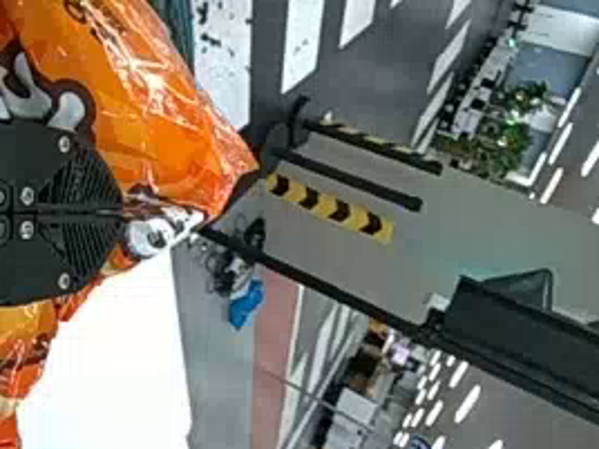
<question>Please identify which of pixel (591, 188) and pixel (584, 21) is nearest the camera.</question>
<answer>Pixel (591, 188).</answer>
<question>For this image, determine the depth of pixel (177, 351).</question>
<answer>Approx. 0.84 m.</answer>
<question>As seen in the photo, which lies farther from the camera: pixel (287, 25) or pixel (318, 48)?</question>
<answer>Pixel (318, 48).</answer>
<question>From the camera, how far is pixel (358, 43)?</question>
<answer>Approx. 3.38 m.</answer>
<question>Compute the depth of pixel (367, 121) in camera coordinates.</question>
<answer>Approx. 4.47 m.</answer>
<question>how far apart pixel (287, 25) and pixel (584, 21)</question>
<answer>Approx. 12.31 m.</answer>
